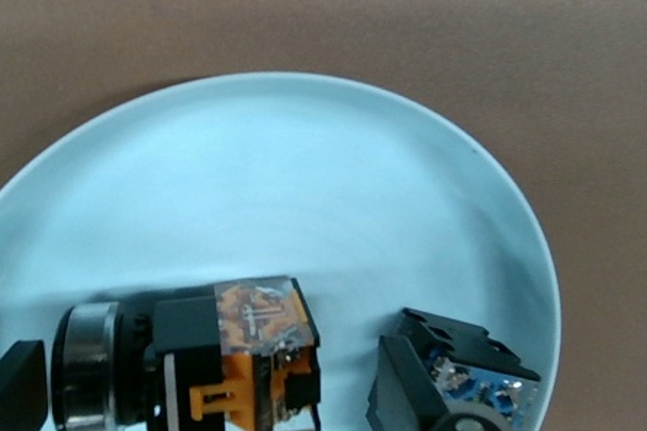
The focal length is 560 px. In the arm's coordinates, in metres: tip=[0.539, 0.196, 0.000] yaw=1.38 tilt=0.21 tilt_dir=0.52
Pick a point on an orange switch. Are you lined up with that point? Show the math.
Orange switch: pixel (195, 363)
Spot straight below the gripper: (215, 349)
Offset right in the picture ≈ -0.007 m
Offset up in the picture ≈ 0.013 m, after correcting for the viewing angle (in raw pixels, the point is below the landing spot)
Picture right, in the arm's axes = (cos(yaw), sin(yaw)) = (cos(1.38), sin(1.38)) = (0.190, 0.982)
Picture up, in the arm's axes = (-sin(yaw), cos(yaw)) = (-0.982, 0.190)
Move = offset right * picture right + offset up * picture up = -0.007 * (0.190, 0.982) + 0.013 * (-0.982, 0.190) = (-0.014, -0.004) m
Target = tip + move = (0.539, 0.196) + (-0.014, -0.004) = (0.525, 0.192) m
Length of the move = sqrt((-0.014)^2 + (-0.004)^2) = 0.015 m
Lined up (within 0.02 m)? 0.015 < 0.02, so yes
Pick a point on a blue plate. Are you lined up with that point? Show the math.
Blue plate: pixel (247, 176)
Spot straight below the gripper: (215, 349)
Offset right in the picture ≈ 0.013 m
Offset up in the picture ≈ 0.050 m
Picture right, in the arm's axes = (cos(yaw), sin(yaw)) = (cos(1.38), sin(1.38)) = (0.190, 0.982)
Picture up, in the arm's axes = (-sin(yaw), cos(yaw)) = (-0.982, 0.190)
Move = offset right * picture right + offset up * picture up = 0.013 * (0.190, 0.982) + 0.050 * (-0.982, 0.190) = (-0.047, 0.022) m
Target = tip + move = (0.539, 0.196) + (-0.047, 0.022) = (0.492, 0.218) m
Length of the move = sqrt((-0.047)^2 + 0.022^2) = 0.052 m
Lined up (within 0.02 m)? 0.052 >= 0.02, so no
